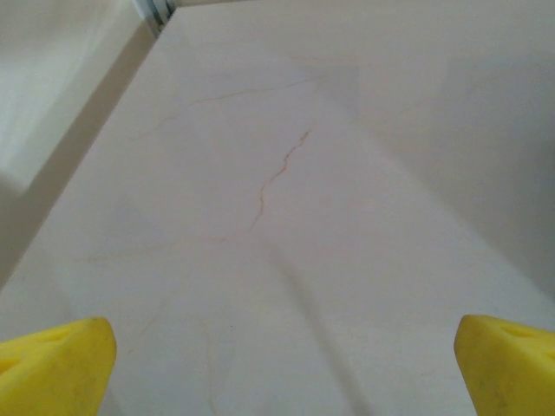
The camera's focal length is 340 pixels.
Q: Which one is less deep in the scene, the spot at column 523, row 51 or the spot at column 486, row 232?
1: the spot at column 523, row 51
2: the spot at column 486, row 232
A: 2
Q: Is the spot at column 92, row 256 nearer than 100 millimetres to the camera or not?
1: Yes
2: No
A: 2
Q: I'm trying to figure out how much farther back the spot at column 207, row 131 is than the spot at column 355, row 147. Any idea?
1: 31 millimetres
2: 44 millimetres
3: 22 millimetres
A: 2
